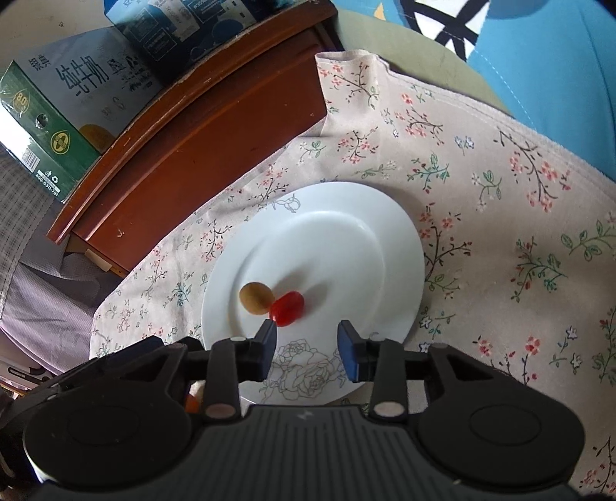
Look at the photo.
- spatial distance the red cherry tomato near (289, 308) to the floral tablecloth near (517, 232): 176 mm
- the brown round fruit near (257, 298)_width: 28 mm
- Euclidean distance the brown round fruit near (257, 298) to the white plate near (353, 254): 85 mm
